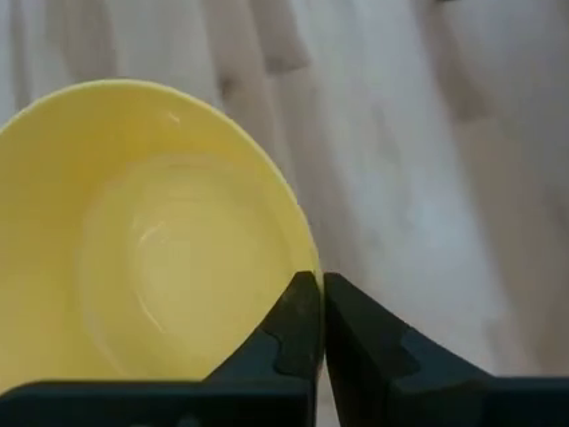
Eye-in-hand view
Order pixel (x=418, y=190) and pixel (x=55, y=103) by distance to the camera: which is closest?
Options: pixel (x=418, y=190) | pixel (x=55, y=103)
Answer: pixel (x=55, y=103)
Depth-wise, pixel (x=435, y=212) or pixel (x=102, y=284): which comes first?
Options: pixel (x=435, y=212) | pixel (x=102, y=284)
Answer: pixel (x=102, y=284)
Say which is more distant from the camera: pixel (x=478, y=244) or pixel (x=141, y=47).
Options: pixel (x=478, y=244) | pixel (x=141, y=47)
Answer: pixel (x=141, y=47)
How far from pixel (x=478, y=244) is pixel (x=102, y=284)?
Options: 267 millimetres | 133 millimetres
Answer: 267 millimetres
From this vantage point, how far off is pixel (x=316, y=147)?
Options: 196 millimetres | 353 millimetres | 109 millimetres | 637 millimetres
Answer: 353 millimetres
